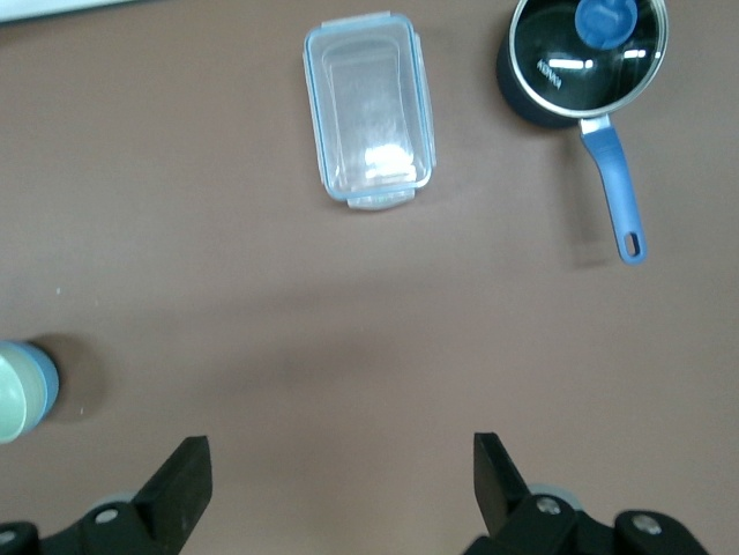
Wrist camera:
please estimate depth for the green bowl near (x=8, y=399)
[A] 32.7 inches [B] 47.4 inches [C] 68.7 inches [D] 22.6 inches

[D]

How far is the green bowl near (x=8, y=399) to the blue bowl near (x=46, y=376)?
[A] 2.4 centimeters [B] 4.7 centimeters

[B]

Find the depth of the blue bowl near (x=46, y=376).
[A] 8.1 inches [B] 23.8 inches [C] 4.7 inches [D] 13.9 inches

[B]

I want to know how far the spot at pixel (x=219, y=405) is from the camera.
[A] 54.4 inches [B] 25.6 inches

[B]

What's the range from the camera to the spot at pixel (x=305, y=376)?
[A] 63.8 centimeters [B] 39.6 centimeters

[A]

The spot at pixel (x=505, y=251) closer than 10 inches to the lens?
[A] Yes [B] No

[B]

